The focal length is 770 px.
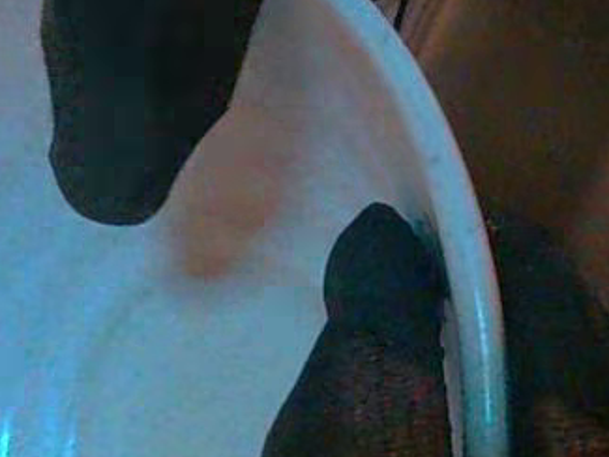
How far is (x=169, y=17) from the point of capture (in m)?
0.094

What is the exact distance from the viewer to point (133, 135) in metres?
0.109

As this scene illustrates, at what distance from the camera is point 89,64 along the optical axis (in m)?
0.103

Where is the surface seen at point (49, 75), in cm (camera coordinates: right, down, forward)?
(-3.6, -2.2, 11.1)

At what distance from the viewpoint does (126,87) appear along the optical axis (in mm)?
103

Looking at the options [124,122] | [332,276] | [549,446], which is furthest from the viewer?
[124,122]

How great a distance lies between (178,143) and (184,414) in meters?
0.059

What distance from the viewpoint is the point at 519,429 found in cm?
6.3

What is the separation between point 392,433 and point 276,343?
77 millimetres

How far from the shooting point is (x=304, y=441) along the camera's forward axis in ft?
0.207

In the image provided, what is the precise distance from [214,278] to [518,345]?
0.087 metres

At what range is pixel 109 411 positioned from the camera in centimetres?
15.5

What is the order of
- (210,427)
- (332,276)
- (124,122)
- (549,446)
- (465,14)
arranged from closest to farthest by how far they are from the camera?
1. (549,446)
2. (332,276)
3. (124,122)
4. (210,427)
5. (465,14)

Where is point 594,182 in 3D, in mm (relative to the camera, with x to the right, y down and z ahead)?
(189, -29, 478)

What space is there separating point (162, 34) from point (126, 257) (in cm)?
7.0

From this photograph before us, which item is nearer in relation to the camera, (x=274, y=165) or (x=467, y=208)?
(x=467, y=208)

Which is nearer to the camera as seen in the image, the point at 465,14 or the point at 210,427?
the point at 210,427

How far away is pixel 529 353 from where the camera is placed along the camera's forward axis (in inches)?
2.59

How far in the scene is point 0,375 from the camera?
0.164 m

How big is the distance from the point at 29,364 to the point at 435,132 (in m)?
0.117

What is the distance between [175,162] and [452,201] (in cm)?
5.3

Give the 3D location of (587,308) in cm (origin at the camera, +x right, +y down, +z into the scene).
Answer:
(2.6, 0.7, 6.8)

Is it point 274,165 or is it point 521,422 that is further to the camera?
point 274,165
